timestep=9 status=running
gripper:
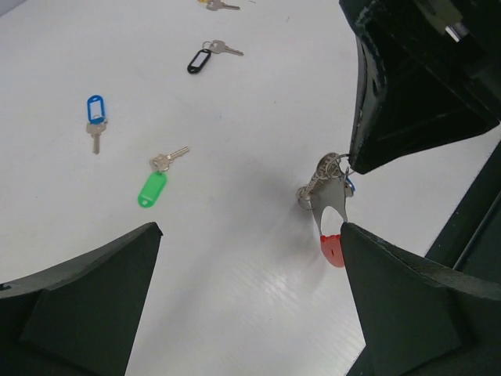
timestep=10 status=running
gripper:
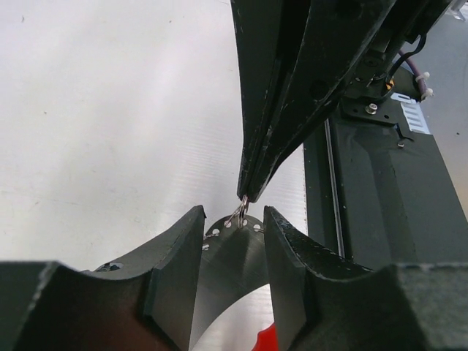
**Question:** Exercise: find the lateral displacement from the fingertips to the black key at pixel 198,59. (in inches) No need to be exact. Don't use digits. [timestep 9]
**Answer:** left three inches

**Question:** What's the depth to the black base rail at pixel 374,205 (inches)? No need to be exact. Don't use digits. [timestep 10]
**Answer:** eleven inches

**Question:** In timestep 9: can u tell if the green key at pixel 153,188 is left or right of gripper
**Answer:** left

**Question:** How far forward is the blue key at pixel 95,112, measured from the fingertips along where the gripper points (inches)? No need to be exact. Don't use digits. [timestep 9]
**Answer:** ten inches

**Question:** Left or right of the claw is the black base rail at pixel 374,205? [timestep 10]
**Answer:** right

